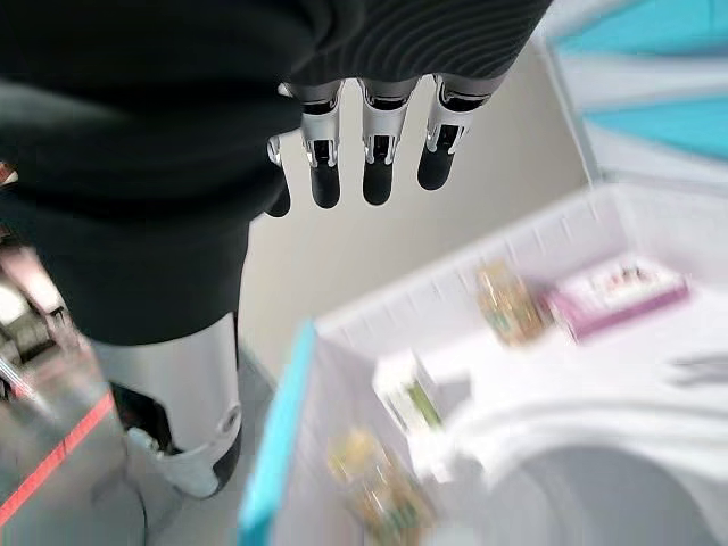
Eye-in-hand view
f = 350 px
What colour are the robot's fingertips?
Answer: The robot's fingertips are black.
The surface at (x=573, y=439) is how far from the camera?
Answer: 26 cm
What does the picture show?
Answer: A robot hand with a dark sleeve is held above a white bin containing a few small boxes and jars, with part of the view blurred.
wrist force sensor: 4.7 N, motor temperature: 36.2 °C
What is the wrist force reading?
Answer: The wrist force sensor reads 4.7 N.
